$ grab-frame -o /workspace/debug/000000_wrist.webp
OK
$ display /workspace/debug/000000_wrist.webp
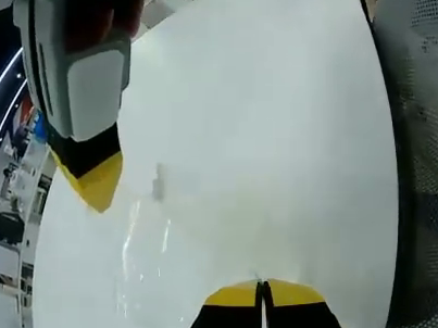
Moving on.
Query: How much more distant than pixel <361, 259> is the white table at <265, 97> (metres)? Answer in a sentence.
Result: Relative to the camera, the white table at <265, 97> is deeper than pixel <361, 259> by 0.122m.
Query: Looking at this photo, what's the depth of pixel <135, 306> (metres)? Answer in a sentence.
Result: The depth of pixel <135, 306> is 0.240m.
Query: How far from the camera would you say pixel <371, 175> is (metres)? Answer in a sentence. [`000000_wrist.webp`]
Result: The distance between the camera and pixel <371, 175> comes out to 0.143m.
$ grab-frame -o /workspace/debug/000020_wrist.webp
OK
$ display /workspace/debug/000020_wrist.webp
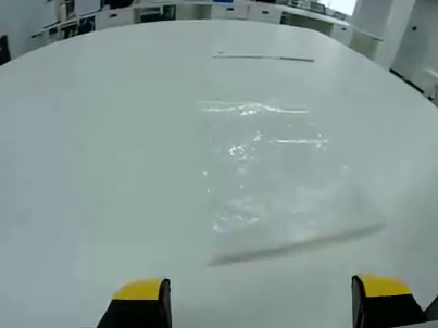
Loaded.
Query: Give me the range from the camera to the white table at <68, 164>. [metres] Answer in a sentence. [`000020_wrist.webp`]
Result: From where the picture was taken, the white table at <68, 164> is about 0.248m away.
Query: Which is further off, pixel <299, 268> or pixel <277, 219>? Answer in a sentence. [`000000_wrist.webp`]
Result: Measured from the camera, the farther of pixel <299, 268> and pixel <277, 219> is pixel <277, 219>.
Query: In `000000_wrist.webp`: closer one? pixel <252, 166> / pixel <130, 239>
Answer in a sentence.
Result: Between pixel <252, 166> and pixel <130, 239>, the one that comes first in depth is pixel <252, 166>.
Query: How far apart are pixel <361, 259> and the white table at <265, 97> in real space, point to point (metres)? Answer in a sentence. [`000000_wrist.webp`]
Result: Measured point to point, pixel <361, 259> and the white table at <265, 97> are 0.189m apart.
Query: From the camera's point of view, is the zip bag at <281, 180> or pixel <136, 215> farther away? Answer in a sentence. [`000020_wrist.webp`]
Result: Comparing how far pixel <136, 215> and the zip bag at <281, 180> are from the camera, the farther is the zip bag at <281, 180>.
